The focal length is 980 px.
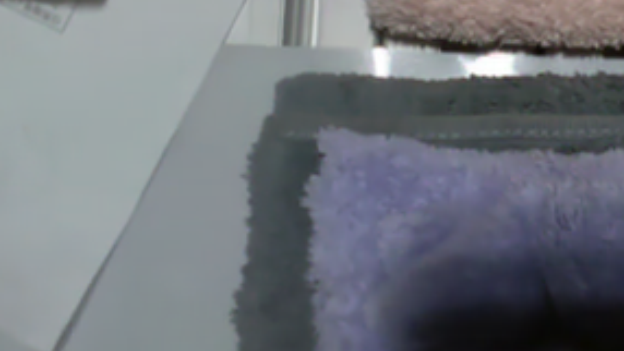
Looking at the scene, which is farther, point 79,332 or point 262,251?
point 79,332

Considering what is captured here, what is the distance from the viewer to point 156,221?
0.287 m

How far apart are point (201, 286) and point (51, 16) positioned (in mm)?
89

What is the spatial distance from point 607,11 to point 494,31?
0.100 ft

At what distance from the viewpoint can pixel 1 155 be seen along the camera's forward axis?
293mm

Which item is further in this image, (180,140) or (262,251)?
(180,140)

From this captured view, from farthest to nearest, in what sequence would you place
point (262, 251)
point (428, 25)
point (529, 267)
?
point (428, 25), point (262, 251), point (529, 267)

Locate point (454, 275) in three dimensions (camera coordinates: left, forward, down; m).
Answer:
(-0.023, 0.162, 0.017)

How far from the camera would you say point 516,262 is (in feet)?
0.522

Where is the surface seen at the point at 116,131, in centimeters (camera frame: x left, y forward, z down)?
(5.4, 28.9, -1.3)

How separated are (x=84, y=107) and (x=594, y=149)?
14.6 cm

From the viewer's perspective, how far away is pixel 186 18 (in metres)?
0.289

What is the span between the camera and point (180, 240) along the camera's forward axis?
11.24 inches

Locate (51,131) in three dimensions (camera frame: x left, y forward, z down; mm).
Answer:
(72, 292, -13)

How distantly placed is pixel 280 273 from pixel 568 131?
0.244 feet

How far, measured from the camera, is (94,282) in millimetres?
288

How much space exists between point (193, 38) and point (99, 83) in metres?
0.029

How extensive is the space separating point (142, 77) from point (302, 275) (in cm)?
9.4

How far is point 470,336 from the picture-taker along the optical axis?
0.524 ft

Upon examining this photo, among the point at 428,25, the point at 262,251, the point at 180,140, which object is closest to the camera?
the point at 262,251

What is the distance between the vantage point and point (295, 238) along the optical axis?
0.224 metres

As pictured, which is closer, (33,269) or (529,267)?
(529,267)

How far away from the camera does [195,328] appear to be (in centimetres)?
28.4
